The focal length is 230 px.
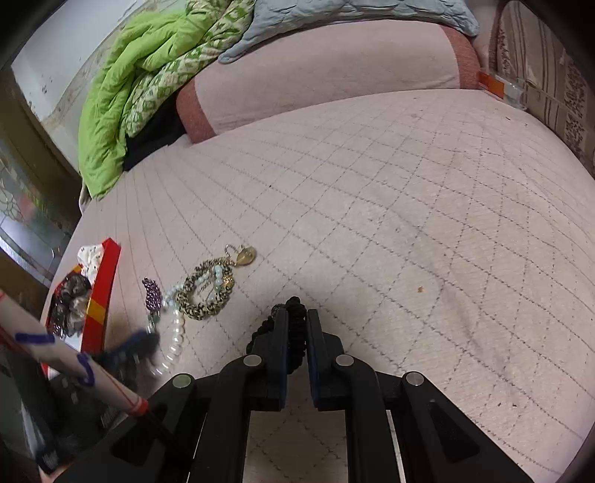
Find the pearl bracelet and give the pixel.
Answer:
(175, 334)

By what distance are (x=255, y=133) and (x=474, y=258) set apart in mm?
402

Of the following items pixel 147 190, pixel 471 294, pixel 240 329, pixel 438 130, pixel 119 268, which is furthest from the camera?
pixel 147 190

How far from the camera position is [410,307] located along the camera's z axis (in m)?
0.139

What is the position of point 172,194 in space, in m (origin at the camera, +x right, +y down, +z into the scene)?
(-0.209, -0.108, 0.346)

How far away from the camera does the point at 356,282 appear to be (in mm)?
163

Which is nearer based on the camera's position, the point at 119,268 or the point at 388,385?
the point at 388,385

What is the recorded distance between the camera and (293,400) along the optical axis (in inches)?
4.94

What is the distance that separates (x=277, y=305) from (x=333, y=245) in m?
0.067

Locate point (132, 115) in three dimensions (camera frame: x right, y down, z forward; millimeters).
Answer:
(-467, -410, 446)

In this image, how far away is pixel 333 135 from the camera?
292 millimetres

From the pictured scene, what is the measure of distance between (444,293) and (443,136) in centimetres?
22.9

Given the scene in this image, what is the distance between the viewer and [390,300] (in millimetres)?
147

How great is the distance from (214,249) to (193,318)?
0.077m

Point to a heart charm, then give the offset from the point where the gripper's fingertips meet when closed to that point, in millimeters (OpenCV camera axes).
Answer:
(246, 256), offset (-44, -36, 76)

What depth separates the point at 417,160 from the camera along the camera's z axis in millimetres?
215

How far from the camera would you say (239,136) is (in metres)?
0.401

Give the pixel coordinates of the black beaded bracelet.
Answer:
(296, 327)

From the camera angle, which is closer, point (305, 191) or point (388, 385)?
point (388, 385)

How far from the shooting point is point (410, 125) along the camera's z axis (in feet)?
0.850
